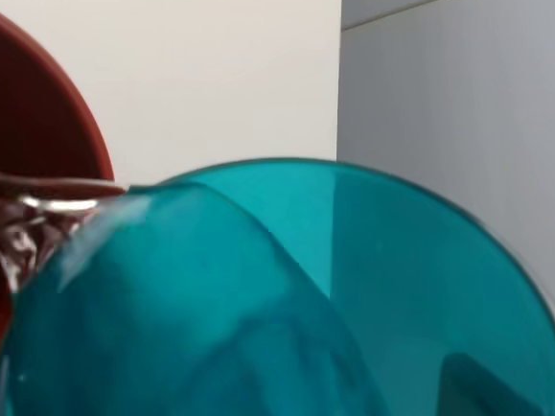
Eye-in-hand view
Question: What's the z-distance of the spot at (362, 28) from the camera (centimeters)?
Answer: It's about 57.8 centimeters away.

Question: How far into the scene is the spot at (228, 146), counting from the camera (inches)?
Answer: Its depth is about 12.1 inches.

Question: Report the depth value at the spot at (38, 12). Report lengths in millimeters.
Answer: Around 226 millimeters.

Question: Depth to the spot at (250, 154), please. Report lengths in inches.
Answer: It's about 12.6 inches away.

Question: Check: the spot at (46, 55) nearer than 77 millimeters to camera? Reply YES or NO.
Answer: NO

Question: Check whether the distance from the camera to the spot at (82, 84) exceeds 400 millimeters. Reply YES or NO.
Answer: NO

